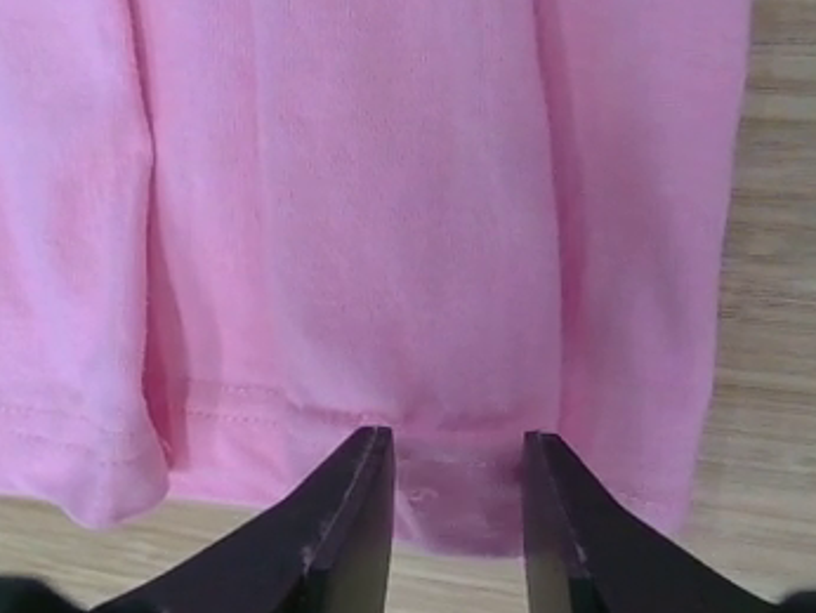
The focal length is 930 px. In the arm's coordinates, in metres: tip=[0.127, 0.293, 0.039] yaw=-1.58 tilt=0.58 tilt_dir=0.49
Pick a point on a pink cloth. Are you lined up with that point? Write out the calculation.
Pink cloth: at (180, 130)
Going straight down, the gripper lands at: (476, 426)
Error right in the image: about -0.059 m
Error up in the image: about 0.045 m
Image right, in the arm's axes = (cos(yaw), sin(yaw)) = (cos(-1.58), sin(-1.58)) = (-0.009, -1.000)
Image up, in the arm's axes = (-sin(yaw), cos(yaw)) = (1.000, -0.009)
Move = error right * image right + error up * image up = -0.059 * (-0.009, -1.000) + 0.045 * (1.000, -0.009) = (0.046, 0.059) m
New position = tip + move = (0.127, 0.293) + (0.046, 0.059) = (0.173, 0.352) m
Length of the move = sqrt(0.046^2 + 0.059^2) = 0.075 m
Lined up (within 0.02 m)? 0.075 >= 0.02, so no
